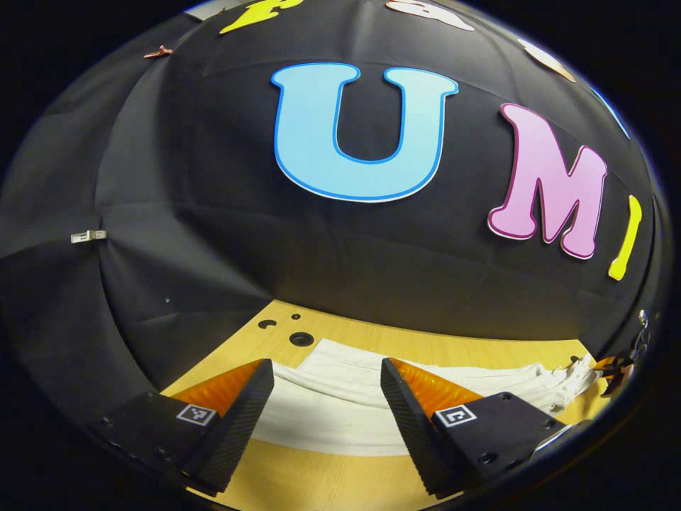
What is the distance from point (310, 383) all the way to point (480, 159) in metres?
0.528

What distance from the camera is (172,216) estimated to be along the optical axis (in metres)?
0.464

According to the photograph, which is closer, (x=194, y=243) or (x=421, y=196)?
(x=421, y=196)

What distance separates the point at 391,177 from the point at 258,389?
1.203 ft

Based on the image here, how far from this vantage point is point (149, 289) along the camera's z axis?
17.65 inches

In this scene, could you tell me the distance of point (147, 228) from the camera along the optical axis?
0.425m

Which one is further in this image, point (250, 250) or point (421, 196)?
point (250, 250)

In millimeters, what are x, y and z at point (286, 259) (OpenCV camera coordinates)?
(-124, 10, 507)

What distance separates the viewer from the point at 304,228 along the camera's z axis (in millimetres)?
448

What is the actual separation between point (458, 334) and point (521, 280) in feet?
0.778

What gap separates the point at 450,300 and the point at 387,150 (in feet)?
1.221

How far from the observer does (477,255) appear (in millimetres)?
384

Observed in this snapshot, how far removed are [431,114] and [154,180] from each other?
0.646 m

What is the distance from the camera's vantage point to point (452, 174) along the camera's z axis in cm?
32.9

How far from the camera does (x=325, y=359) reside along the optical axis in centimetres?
42.0

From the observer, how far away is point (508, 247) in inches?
14.06

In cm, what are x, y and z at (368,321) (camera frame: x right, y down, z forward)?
(7.4, 19.5, 56.5)

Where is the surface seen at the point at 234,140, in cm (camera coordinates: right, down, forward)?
(-21.2, -27.0, 37.2)

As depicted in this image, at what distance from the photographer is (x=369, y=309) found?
53.7 cm

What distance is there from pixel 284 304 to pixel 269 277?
0.363 ft

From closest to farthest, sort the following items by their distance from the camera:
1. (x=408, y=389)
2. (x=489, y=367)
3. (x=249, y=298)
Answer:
(x=408, y=389)
(x=489, y=367)
(x=249, y=298)

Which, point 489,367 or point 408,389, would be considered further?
point 489,367

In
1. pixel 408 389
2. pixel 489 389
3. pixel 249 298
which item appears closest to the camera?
pixel 408 389
